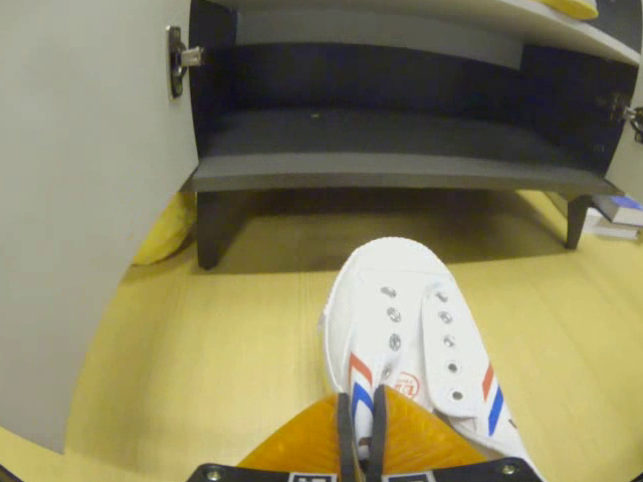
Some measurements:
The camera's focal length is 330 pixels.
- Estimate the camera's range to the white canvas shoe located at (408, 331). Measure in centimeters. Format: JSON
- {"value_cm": 15.0}
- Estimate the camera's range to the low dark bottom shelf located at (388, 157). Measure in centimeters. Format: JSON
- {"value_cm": 27.2}
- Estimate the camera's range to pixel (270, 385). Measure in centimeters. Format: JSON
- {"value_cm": 22.6}
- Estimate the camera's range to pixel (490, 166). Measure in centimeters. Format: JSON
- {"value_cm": 26.9}
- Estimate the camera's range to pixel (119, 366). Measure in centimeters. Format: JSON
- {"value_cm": 22.7}
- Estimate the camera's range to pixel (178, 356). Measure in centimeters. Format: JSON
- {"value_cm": 24.3}
